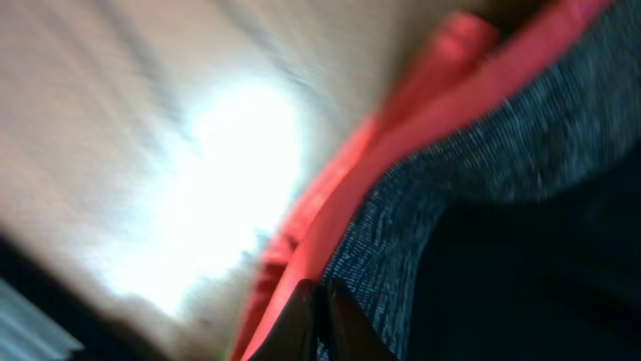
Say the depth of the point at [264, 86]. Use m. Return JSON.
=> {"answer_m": 0.147}
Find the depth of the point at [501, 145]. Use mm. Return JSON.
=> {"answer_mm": 130}
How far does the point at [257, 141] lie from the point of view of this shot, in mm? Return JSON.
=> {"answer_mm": 158}
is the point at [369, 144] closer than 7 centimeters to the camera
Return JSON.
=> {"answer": false}
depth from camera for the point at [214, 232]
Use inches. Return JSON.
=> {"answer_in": 7.1}
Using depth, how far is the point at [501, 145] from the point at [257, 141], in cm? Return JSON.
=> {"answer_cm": 10.7}
